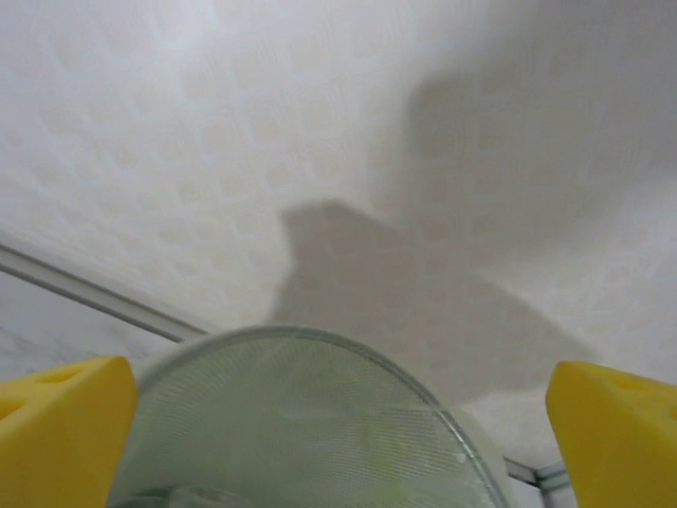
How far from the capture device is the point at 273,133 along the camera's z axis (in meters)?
0.359

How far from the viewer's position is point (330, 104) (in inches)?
13.32

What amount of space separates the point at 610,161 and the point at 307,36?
0.273 meters

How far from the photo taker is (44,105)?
0.359 metres

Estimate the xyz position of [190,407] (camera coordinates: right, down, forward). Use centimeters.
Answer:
(-8.7, 9.2, 24.4)

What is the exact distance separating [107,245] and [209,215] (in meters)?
0.139

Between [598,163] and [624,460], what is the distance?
1.146 feet

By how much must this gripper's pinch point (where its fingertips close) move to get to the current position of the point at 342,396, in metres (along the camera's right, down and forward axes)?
(0.003, 0.072, 0.196)

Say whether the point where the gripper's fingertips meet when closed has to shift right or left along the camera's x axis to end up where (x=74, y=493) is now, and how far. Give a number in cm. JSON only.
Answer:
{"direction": "left", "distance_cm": 5.0}

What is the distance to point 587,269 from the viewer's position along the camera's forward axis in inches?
17.02

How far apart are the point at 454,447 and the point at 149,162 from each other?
0.352m

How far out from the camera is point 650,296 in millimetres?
452

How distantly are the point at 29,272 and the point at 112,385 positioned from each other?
19.10 inches

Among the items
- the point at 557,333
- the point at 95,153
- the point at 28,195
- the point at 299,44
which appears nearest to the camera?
the point at 299,44

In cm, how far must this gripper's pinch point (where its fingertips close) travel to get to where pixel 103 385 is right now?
5.0

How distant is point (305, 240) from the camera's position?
0.436 m

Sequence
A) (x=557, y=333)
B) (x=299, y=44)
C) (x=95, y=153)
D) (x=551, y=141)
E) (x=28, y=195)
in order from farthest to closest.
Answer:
1. (x=557, y=333)
2. (x=28, y=195)
3. (x=95, y=153)
4. (x=551, y=141)
5. (x=299, y=44)

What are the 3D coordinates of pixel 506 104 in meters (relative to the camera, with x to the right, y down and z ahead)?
(0.134, -0.117, 0.326)

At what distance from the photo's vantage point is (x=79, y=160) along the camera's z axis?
15.50 inches

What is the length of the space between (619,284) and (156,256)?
51.3 cm

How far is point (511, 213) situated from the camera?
0.393m

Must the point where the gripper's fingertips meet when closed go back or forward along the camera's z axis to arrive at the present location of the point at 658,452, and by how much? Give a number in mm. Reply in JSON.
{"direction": "back", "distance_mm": 32}

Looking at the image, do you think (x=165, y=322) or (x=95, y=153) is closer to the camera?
(x=95, y=153)

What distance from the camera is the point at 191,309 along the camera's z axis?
528 millimetres

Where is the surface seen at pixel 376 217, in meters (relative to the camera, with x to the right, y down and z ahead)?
(0.038, -0.034, 0.409)

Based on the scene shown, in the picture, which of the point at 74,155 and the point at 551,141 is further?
the point at 74,155

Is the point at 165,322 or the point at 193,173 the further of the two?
the point at 165,322
